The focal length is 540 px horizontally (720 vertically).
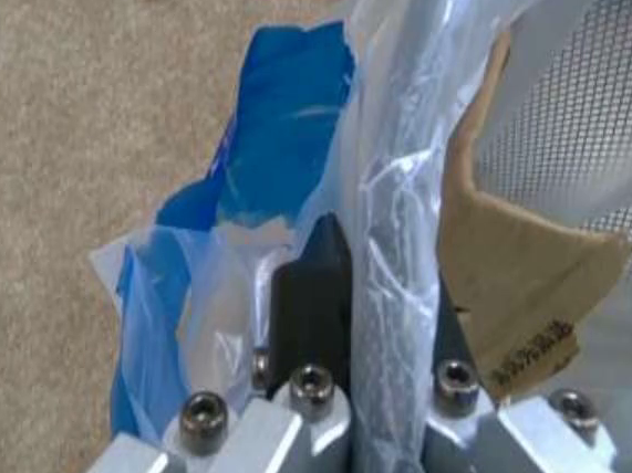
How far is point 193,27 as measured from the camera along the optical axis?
49.8cm

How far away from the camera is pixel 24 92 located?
431 mm

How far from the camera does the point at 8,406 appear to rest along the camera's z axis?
1.149ft

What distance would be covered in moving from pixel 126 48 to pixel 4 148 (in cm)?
12.2

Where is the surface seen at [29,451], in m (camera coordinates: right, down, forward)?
(-0.190, 0.107, 0.344)

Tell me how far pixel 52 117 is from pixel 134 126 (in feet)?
0.210

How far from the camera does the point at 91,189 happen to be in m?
0.418

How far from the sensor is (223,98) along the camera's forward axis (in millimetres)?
481

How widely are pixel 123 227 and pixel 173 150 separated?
0.219 feet

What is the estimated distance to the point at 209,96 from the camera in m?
0.477

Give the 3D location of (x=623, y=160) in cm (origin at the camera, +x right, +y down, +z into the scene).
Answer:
(13.2, -2.4, 23.6)

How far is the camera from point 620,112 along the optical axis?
0.230 m

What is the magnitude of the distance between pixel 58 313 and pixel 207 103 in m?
0.184

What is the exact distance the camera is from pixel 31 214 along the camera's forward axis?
39.8 centimetres

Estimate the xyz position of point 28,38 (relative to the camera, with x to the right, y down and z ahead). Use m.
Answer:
(-0.244, -0.126, 0.449)

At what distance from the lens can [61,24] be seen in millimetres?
462
